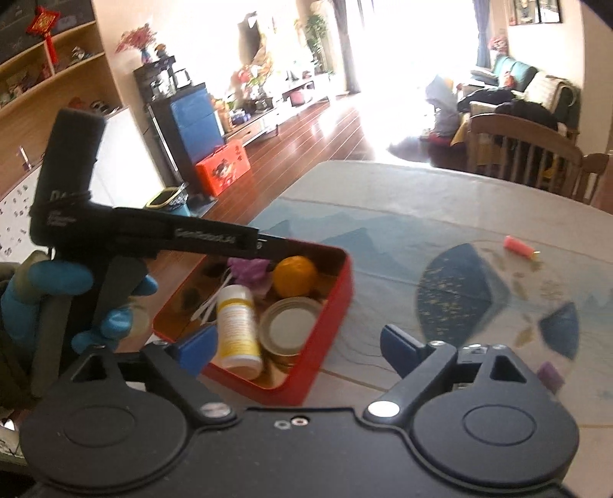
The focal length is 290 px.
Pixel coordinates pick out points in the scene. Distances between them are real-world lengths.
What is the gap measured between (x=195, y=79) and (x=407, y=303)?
2630mm

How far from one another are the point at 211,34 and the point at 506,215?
2.975 meters

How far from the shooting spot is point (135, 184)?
5.298ft

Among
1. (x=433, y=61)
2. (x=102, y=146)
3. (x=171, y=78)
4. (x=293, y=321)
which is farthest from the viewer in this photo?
(x=433, y=61)

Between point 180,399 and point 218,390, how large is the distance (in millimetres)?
251

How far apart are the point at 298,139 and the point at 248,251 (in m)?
2.906

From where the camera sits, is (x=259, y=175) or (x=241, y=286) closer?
(x=241, y=286)

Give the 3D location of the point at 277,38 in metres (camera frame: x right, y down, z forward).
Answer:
(-0.264, -2.724, 2.674)

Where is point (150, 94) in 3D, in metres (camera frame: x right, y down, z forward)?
(-1.122, -1.283, 1.672)

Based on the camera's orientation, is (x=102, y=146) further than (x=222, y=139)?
No

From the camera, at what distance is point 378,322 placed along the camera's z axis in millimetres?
310

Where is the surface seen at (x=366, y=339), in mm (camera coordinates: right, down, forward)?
(73, 83, 298)

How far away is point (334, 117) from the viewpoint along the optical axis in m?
3.207

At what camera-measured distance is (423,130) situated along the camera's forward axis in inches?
89.92

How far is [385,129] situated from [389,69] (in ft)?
6.518

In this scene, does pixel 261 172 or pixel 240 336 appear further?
pixel 261 172

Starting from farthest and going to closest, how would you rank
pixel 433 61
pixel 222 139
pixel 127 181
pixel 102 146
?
pixel 433 61
pixel 222 139
pixel 127 181
pixel 102 146

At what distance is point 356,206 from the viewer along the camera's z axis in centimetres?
47.6

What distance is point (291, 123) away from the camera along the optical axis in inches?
128.10

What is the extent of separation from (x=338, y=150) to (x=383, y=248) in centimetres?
226.1

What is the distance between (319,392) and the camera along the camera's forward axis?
266 millimetres

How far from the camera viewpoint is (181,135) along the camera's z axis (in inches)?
70.67

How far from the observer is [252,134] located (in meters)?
2.527
